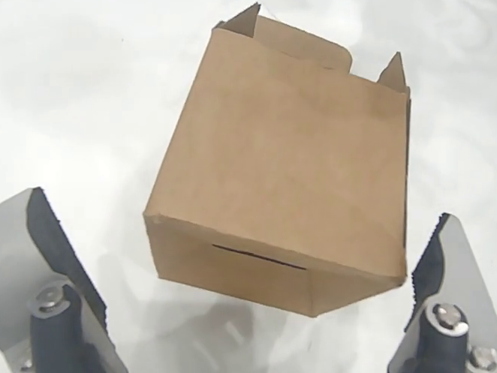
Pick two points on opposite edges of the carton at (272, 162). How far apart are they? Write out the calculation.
Actual size ≈ 8.1 cm
Edge pixels: (175, 129), (406, 209)
Size in pixels = √((406 − 175)² + (209 − 129)²) = 244 px
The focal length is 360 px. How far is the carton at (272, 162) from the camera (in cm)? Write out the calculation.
Depth = focal length × actual size ÷ size in pixels = 360 × 8.1 ÷ 244 = 12.0 cm
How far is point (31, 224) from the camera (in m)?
0.09
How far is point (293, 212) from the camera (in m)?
0.11
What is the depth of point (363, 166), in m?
0.12
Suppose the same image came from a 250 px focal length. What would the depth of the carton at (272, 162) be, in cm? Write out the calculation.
Depth = focal length × actual size ÷ size in pixels = 250 × 8.1 ÷ 244 = 8.3 cm
